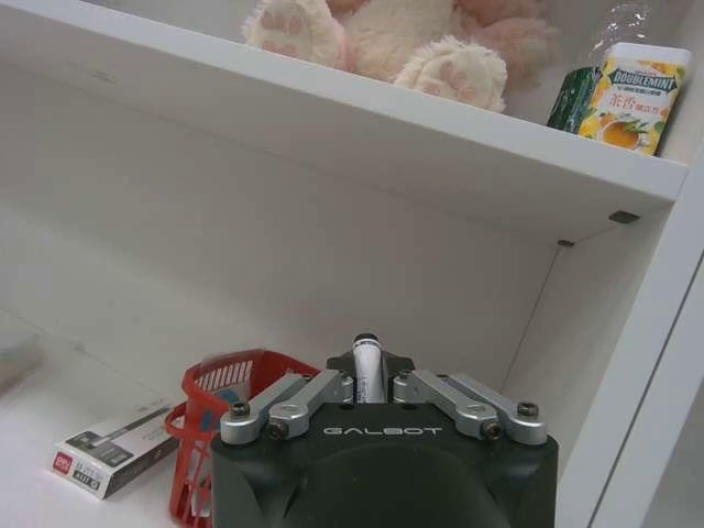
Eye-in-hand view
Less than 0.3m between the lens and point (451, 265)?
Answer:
no
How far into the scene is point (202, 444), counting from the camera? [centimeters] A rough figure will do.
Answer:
Looking through the camera, point (202, 444) is about 32cm away.
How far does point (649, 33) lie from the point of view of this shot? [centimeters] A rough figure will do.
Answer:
In camera coordinates, point (649, 33) has a depth of 30cm.
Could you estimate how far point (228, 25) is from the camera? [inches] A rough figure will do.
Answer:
The z-distance from the camera to point (228, 25) is 21in.
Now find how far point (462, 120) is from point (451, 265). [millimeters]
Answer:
Between point (451, 265) and point (462, 120), the distance is 250mm.
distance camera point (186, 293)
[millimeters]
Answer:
The camera sees point (186, 293) at a depth of 535mm.
